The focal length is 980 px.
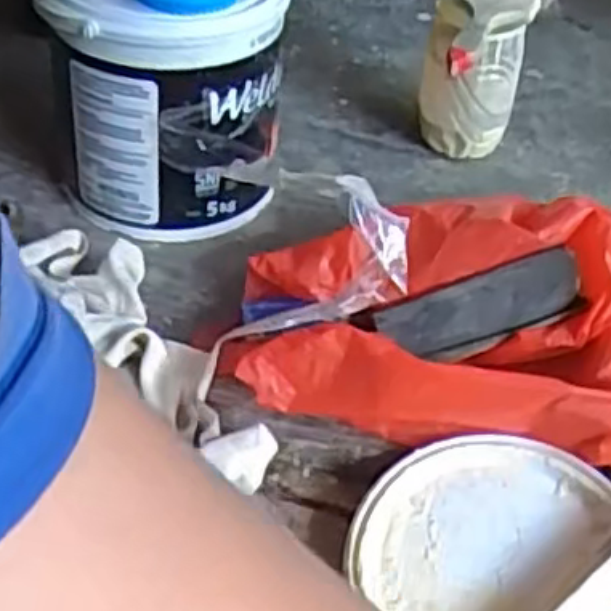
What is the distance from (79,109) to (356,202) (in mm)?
220

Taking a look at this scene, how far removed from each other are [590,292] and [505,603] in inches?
8.21

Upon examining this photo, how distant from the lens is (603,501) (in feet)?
1.95

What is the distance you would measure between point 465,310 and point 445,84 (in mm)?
249

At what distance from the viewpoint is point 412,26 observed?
1.03 meters

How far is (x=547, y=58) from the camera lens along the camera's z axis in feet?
3.27

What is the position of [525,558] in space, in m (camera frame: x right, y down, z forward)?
(0.129, 0.149, 0.576)

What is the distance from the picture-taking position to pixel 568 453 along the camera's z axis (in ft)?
2.00

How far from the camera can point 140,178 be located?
2.434 feet

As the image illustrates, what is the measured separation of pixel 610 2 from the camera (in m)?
1.17

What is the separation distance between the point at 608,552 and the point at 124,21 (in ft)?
1.49

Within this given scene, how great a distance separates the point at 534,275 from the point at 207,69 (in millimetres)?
268

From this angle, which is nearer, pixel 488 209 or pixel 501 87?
pixel 488 209

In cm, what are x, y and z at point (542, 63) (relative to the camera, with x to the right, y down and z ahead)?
(24.7, -25.3, 99.4)

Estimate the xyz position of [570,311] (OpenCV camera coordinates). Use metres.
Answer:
(0.177, 0.004, 0.645)

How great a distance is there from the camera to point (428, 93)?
0.84 m

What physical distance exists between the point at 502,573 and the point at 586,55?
0.66 metres

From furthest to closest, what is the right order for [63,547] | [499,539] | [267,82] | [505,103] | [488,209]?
1. [505,103]
2. [267,82]
3. [488,209]
4. [499,539]
5. [63,547]

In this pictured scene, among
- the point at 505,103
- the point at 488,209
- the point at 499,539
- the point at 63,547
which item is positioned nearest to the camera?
the point at 63,547

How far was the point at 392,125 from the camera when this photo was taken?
91.6cm

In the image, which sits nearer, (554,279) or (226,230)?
(554,279)

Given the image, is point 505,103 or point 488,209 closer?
point 488,209

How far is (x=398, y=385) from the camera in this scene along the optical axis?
1.984 feet
